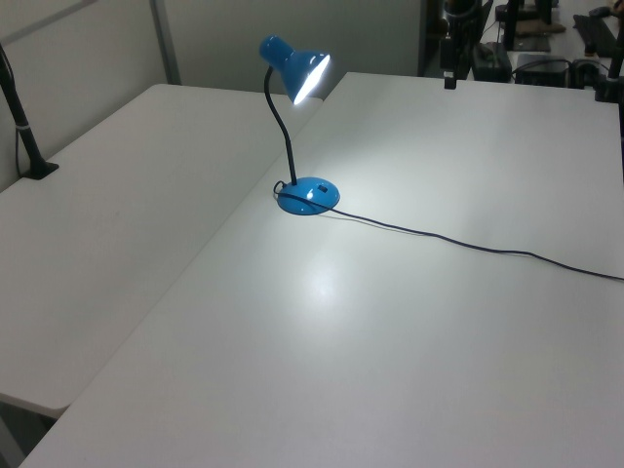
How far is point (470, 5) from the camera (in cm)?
102.5
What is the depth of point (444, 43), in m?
1.042
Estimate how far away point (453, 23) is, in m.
1.045
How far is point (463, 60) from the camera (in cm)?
114.3
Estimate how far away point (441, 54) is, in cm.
105.6
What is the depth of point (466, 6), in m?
1.025
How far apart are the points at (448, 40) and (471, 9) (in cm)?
6.5
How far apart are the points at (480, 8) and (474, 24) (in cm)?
7.9
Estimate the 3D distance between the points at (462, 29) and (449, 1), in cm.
6.1
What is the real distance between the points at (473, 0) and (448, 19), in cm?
5.2
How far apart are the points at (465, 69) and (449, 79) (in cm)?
7.8
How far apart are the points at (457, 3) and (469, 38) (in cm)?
9.0
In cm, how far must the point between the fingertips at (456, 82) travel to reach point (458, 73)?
3.4
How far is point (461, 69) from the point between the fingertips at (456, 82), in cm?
3.5
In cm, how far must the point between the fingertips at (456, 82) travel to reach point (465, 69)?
3.6
